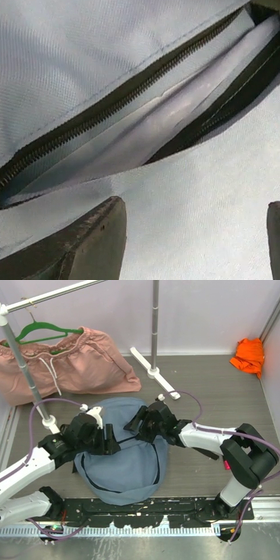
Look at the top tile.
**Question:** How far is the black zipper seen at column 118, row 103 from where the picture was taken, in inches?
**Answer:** 7.2 in.

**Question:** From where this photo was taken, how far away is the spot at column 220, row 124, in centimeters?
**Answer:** 20.3 cm.

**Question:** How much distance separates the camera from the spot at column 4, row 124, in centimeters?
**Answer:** 17.1 cm.

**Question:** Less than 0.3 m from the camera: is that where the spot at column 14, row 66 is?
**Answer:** Yes.

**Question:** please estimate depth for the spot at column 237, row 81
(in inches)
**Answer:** 8.0 in.

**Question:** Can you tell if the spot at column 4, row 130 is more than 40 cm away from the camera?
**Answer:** No.

